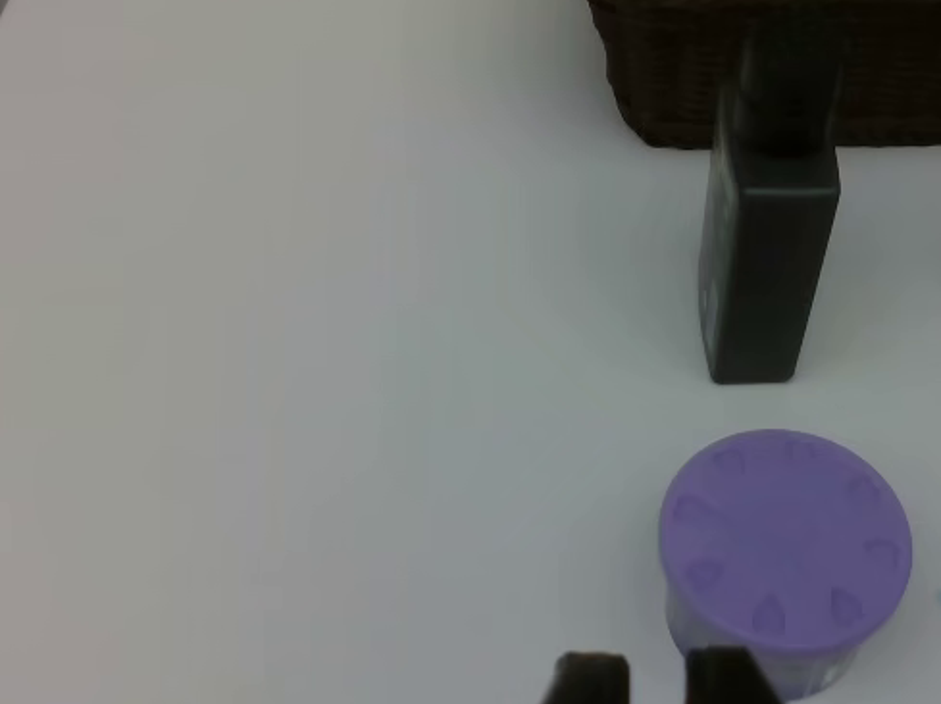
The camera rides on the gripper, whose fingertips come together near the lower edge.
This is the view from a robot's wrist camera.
### Give me the depth of the purple-lidded tub located at x=788, y=543.
34.9 cm

### Is the purple-lidded tub located at x=788, y=543 found on the right side of the jaws from the camera's view? Write 1 for yes and 0 for no.
1

